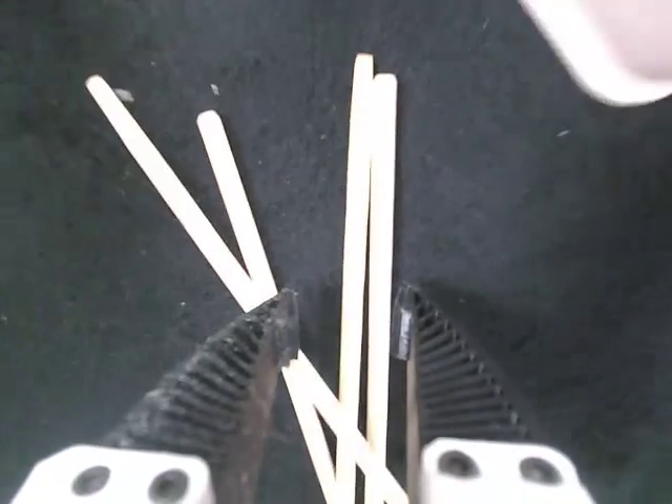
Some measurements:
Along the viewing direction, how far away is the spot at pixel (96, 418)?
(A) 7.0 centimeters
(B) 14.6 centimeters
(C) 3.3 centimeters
(B) 14.6 centimeters
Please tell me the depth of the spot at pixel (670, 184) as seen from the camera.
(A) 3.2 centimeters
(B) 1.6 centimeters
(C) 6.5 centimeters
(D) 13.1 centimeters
(D) 13.1 centimeters
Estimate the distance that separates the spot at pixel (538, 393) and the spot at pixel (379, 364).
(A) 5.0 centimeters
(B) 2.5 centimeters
(A) 5.0 centimeters
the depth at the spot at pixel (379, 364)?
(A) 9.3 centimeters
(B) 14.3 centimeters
(B) 14.3 centimeters
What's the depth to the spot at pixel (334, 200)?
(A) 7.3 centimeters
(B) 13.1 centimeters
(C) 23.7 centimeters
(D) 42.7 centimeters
(B) 13.1 centimeters
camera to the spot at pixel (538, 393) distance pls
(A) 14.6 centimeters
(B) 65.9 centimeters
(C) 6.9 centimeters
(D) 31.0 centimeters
(A) 14.6 centimeters
